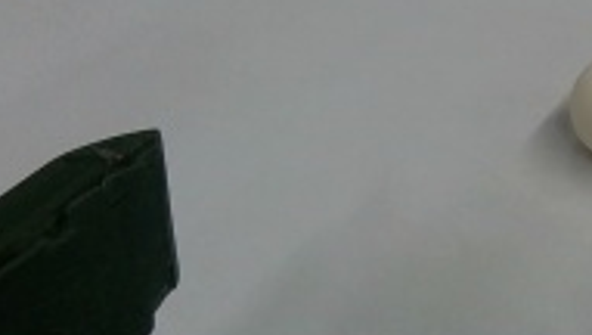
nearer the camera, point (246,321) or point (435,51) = Point (246,321).
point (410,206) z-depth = 24.0 centimeters.
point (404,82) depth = 27.7 centimeters.
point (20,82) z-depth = 32.3 centimeters.
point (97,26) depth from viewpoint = 33.7 centimeters.
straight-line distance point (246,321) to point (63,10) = 19.8 centimeters.
